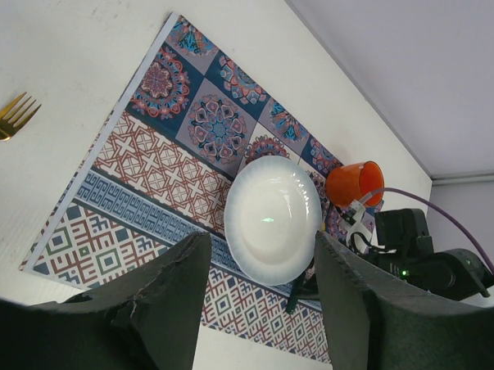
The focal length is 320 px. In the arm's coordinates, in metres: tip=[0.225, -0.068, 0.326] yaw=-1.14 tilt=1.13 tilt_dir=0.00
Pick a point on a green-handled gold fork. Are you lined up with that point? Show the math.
Green-handled gold fork: at (11, 119)
Going straight down, the gripper lands at: (93, 232)
Gap right in the image ≈ -0.087 m
Gap up in the image ≈ 0.122 m
Image right, in the arm's axes = (cos(yaw), sin(yaw)) = (cos(-1.14), sin(-1.14)) = (0.418, -0.909)
Image up, in the arm's axes = (-sin(yaw), cos(yaw)) = (0.909, 0.418)
Move = gap right × image right + gap up × image up = -0.087 × (0.418, -0.909) + 0.122 × (0.909, 0.418) = (0.075, 0.130) m
Target = tip + move = (0.225, -0.068) + (0.075, 0.130) = (0.300, 0.062) m
Distance to move = √(0.075² + 0.130²) = 0.150 m
Lined up (within 0.02 m)? 0.150 ≥ 0.02, so no
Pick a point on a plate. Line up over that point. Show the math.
Plate: at (272, 210)
Going straight down, the gripper lands at: (93, 232)
Gap right in the image ≈ 0.276 m
Gap up in the image ≈ 0.037 m
Image right, in the arm's axes = (cos(yaw), sin(yaw)) = (cos(-1.14), sin(-1.14)) = (0.418, -0.909)
Image up, in the arm's axes = (-sin(yaw), cos(yaw)) = (0.909, 0.418)
Move = gap right × image right + gap up × image up = 0.276 × (0.418, -0.909) + 0.037 × (0.909, 0.418) = (0.149, -0.235) m
Target = tip + move = (0.225, -0.068) + (0.149, -0.235) = (0.374, -0.303) m
Distance to move = √(0.149² + (-0.235)²) = 0.278 m
Lined up before the move (within 0.02 m)? 0.278 ≥ 0.02, so no
